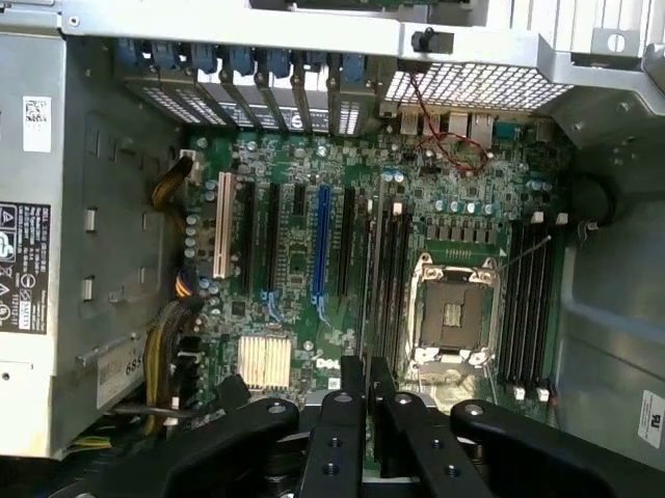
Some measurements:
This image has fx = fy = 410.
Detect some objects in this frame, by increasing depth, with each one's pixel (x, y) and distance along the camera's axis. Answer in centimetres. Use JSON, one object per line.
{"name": "black yellow cable bundle", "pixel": [163, 335], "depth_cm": 26.5}
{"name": "black yellow cable bundle", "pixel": [166, 187], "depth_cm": 27.5}
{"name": "black yellow cable bundle", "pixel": [85, 443], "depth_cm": 28.4}
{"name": "red wire", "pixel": [435, 136], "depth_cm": 32.7}
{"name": "black expansion slot", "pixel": [299, 190], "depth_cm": 33.6}
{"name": "blue expansion slot", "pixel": [324, 206], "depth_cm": 33.6}
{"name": "black expansion slot", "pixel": [348, 221], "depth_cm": 33.8}
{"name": "black expansion slot", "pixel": [272, 225], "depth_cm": 33.8}
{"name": "black expansion slot", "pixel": [247, 225], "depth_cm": 33.9}
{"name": "black expansion slot", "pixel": [530, 278], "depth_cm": 34.7}
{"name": "green motherboard", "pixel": [302, 253], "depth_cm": 34.8}
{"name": "CPU socket", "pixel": [452, 317], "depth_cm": 34.9}

